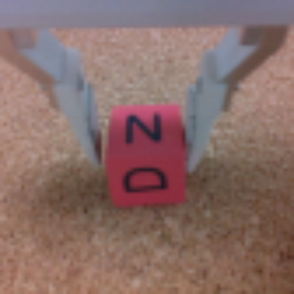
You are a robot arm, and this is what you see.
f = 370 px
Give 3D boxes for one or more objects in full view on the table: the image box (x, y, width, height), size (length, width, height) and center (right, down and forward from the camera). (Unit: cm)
1. red letter cube: [105, 105, 81, 101]; [3.9, 3.6, 3.3]; [0.0, 0.4, 18.1] cm

